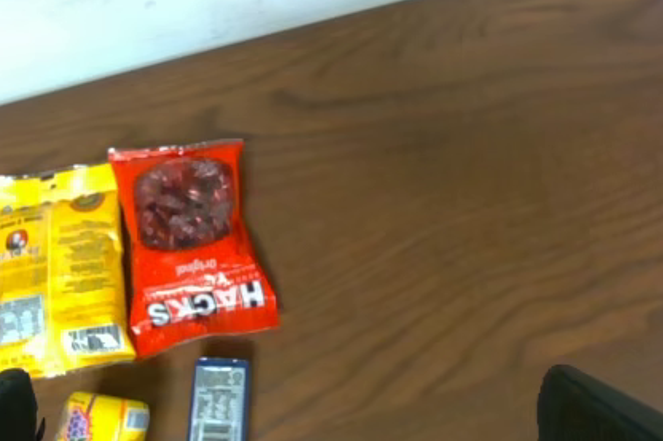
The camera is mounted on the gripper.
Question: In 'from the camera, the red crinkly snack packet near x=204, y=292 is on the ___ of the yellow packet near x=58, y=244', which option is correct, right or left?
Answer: right

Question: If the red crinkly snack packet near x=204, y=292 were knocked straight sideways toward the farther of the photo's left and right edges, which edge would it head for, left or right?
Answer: right

